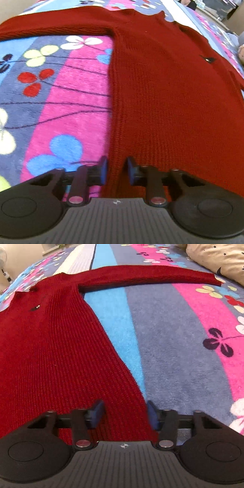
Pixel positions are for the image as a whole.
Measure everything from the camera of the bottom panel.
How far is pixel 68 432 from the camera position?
129 millimetres

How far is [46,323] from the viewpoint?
25.3 centimetres

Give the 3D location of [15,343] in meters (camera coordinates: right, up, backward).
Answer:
(-0.247, 0.055, -0.256)

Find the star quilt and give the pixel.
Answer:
[239,265]

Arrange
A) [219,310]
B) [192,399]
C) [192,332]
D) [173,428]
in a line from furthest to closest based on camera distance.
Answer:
1. [219,310]
2. [192,332]
3. [192,399]
4. [173,428]

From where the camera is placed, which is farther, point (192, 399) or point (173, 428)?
point (192, 399)

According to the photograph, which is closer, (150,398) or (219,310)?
(150,398)

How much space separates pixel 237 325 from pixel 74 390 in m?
0.321

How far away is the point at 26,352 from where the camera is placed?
9.00 inches

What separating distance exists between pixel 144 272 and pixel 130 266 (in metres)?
0.074

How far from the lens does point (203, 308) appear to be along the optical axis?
0.241 meters

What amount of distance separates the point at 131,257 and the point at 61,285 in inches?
13.33

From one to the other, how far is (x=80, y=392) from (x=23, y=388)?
112mm

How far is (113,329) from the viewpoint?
0.233m

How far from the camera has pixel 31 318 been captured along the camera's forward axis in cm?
29.6

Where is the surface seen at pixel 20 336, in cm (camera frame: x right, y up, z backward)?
(-24.2, 7.1, -26.5)

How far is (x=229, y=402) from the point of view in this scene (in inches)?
5.68

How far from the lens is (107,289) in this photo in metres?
0.314

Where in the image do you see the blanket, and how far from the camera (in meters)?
[182,349], 0.195 meters

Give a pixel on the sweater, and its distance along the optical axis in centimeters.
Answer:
(42, 356), 21.3 centimeters
